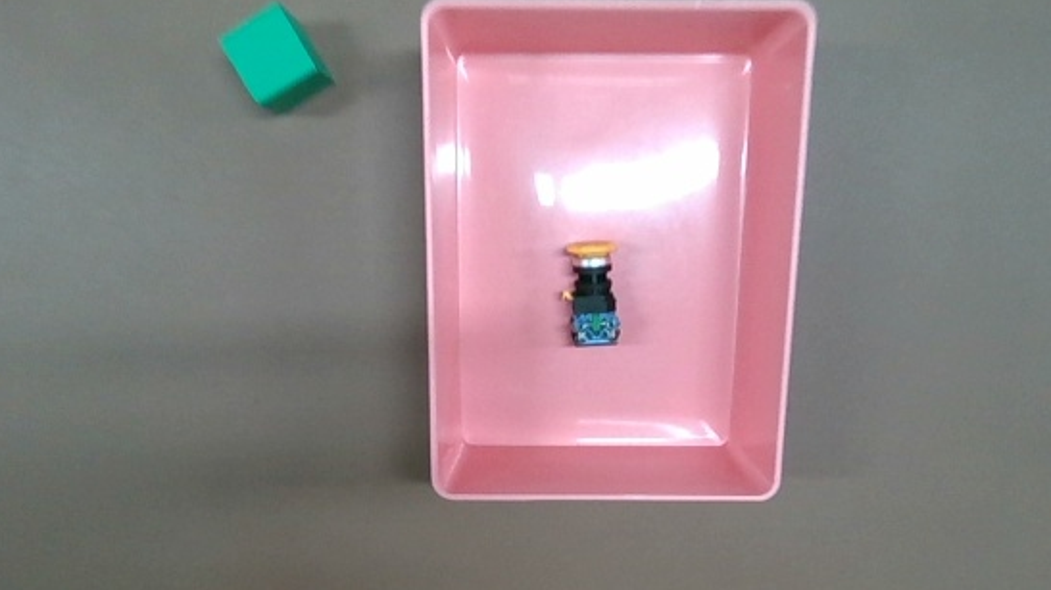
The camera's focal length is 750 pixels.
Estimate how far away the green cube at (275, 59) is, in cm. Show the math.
Real size ≈ 5.4 cm
Edges: (243, 79), (310, 38)
Size in the image = sqrt((310 - 243)^2 + (79 - 38)^2) = 79 px
Depth = focal length * real size / size in the image = 750 * 5.4 / 79 = 51.3 cm
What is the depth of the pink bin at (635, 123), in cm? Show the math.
Real size ≈ 33.0 cm
Edges: (619, 0), (619, 498)
Size in the image = 498 - 0 = 498 px
Depth = focal length * real size / size in the image = 750 * 33.0 / 498 = 49.7 cm
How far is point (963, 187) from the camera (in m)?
0.558
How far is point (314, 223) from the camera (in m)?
0.570
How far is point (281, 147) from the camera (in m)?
0.557
